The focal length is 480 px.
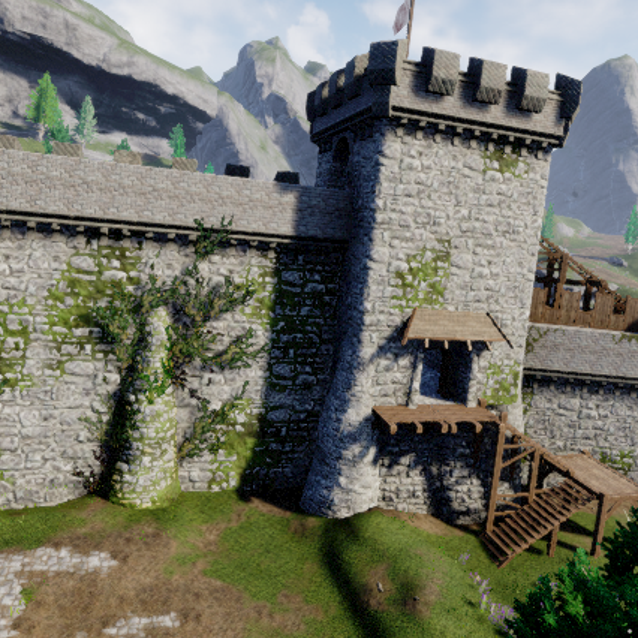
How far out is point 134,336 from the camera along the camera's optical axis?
75.4 feet

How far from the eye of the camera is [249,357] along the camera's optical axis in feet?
82.8

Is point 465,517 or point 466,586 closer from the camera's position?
point 466,586

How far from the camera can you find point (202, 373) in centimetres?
2469

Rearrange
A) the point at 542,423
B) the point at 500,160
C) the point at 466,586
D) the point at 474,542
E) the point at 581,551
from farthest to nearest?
the point at 542,423 > the point at 474,542 > the point at 500,160 > the point at 466,586 > the point at 581,551

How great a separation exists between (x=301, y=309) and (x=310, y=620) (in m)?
13.2

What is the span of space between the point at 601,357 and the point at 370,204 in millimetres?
17589

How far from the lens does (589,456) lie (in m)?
29.5

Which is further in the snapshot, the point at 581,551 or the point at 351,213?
the point at 351,213

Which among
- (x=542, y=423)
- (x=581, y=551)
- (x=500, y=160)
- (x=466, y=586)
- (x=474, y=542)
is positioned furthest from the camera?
(x=542, y=423)

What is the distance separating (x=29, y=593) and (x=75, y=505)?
17.4ft

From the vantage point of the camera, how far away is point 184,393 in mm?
24631

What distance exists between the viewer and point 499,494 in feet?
84.8

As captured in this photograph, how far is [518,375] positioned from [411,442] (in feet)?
22.9

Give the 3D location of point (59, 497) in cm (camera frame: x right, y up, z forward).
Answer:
(-1250, -842, 2394)

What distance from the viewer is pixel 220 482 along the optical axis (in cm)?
2634

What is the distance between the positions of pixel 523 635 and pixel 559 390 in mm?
24189

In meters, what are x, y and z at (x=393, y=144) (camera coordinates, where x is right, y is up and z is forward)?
(3.50, 8.30, 21.86)

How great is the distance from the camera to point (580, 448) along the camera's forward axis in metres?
31.2

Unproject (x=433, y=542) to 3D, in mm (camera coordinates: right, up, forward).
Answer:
(5412, -10440, 24687)

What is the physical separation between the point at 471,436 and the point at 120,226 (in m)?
20.8

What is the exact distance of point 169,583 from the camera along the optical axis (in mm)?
20251

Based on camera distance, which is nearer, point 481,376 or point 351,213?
point 351,213
